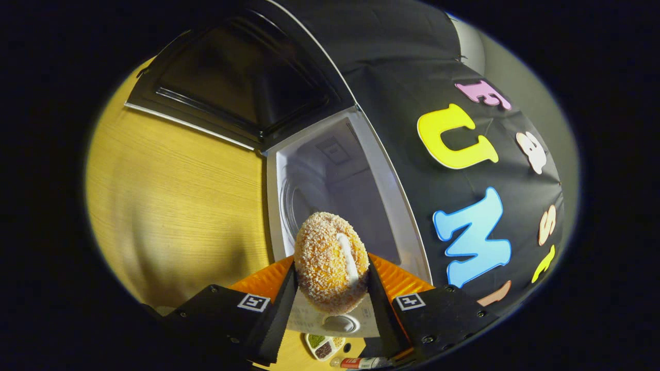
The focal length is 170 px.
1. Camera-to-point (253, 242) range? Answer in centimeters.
Along the camera's viewing axis, point (253, 242) is 24 centimetres out.
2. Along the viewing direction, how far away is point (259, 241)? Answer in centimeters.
Measured from the camera, point (259, 241) is 25 centimetres away.
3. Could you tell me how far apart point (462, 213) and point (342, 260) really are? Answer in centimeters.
Measured point to point, point (462, 213) and point (342, 260) are 54 centimetres apart.
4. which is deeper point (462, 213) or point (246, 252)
Between point (462, 213) and point (246, 252), the greater distance from the camera belongs to point (462, 213).
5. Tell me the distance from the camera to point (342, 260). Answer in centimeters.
Judging by eye, point (342, 260) is 11 centimetres from the camera.
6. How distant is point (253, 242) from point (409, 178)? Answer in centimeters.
The Euclidean distance from point (409, 178) to point (253, 242) measures 51 centimetres.
